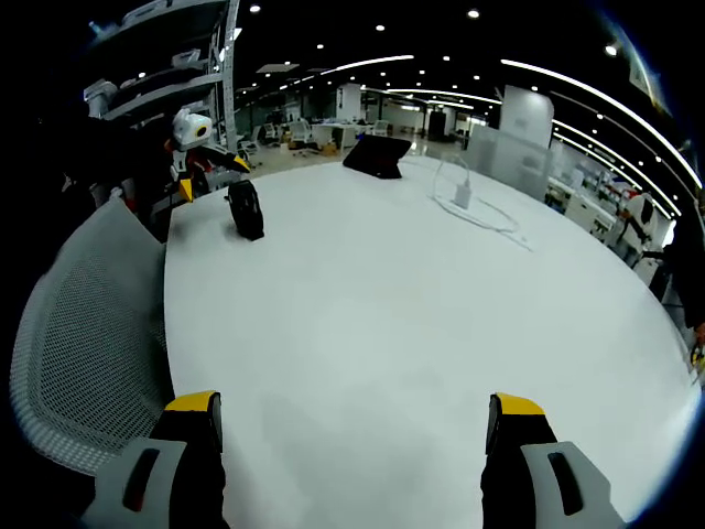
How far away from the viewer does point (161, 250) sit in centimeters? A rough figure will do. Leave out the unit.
35

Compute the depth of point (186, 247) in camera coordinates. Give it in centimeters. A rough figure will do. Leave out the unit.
33

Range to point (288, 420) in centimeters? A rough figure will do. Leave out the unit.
15

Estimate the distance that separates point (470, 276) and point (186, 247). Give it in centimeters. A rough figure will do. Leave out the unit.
46

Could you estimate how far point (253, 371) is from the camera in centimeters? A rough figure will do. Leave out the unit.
18

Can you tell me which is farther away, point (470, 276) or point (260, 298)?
point (470, 276)

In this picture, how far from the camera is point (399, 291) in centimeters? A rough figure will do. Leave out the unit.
27

